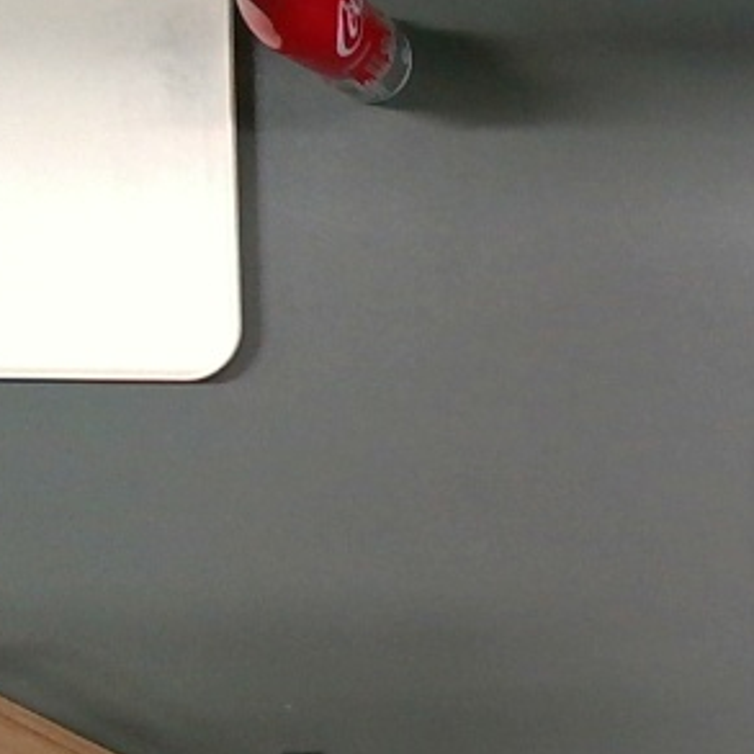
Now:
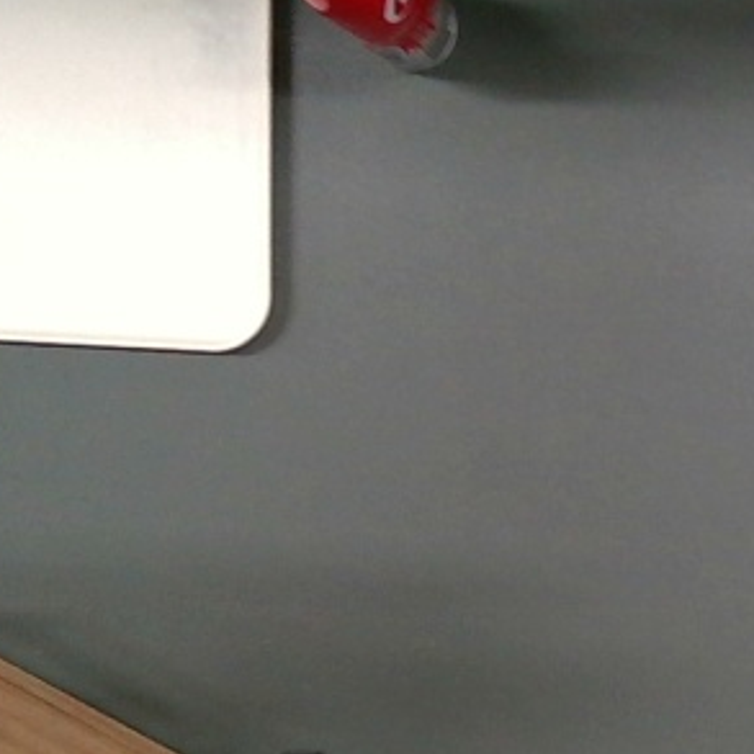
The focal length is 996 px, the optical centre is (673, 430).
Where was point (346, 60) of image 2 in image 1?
[306, 95]
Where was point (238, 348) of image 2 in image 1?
[209, 377]
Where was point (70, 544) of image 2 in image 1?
[53, 574]
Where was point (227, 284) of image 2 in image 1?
[197, 314]
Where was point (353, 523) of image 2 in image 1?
[329, 543]
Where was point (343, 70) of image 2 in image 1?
[304, 105]
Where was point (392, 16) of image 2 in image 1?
[343, 50]
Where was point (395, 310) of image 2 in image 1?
[361, 334]
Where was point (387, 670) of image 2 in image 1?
[366, 687]
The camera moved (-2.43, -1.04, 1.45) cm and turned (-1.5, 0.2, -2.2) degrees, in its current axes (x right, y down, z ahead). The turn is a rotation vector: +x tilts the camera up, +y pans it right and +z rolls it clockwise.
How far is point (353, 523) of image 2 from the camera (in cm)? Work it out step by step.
Match in image 1: (329, 543)
Lens distortion: small
Without the rotation = (329, 543) rotated by (1.5, -0.2, 2.2) degrees = (322, 503)
Disparity in x = 322 - 353 = -31 px
Pixels from centre = 322 - 673 = -351 px
Depth = (focal length * move right - pixels from centre * move ahead) / disparity = (996 * (-2.43) - (-351) * 1.45) / (-31) = (-2420.28 - (-508.95)) / (-31) = -1911.33 / (-31) = 61.7 cm
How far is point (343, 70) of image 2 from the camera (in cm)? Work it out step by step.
Match in image 1: (304, 105)
Lens distortion: small
Without the rotation = (304, 105) rotated by (1.5, -0.2, 2.2) degrees = (310, 61)
Disparity in x = 310 - 343 = -33 px
Pixels from centre = 310 - 673 = -363 px
Depth = (focal length * move right - pixels from centre * move ahead) / disparity = (996 * (-2.43) - (-363) * 1.45) / (-33) = (-2420.28 - (-526.35)) / (-33) = -1893.93 / (-33) = 57.4 cm
